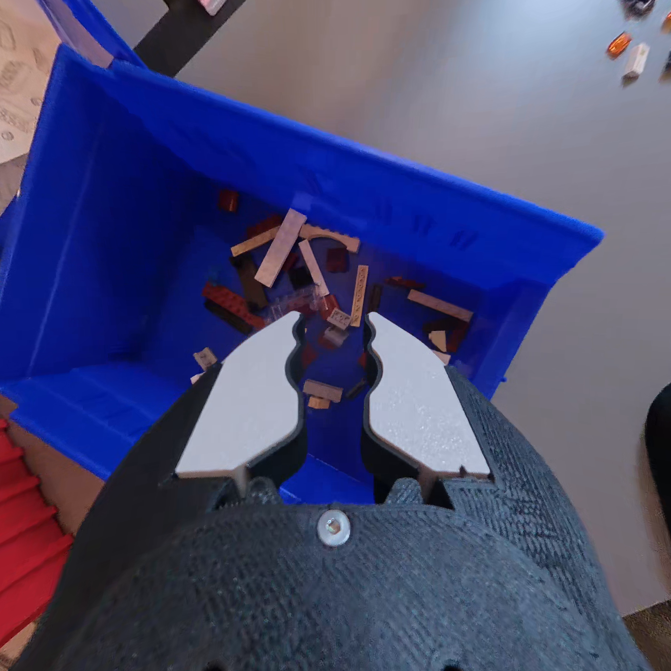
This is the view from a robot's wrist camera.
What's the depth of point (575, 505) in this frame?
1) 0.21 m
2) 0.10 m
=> 1
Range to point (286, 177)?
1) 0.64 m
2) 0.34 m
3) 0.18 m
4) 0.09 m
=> 3
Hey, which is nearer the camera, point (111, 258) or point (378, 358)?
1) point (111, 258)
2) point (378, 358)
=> 2
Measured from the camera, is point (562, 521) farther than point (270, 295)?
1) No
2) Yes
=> 1
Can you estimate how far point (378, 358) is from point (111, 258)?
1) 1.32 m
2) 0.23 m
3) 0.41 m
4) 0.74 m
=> 2
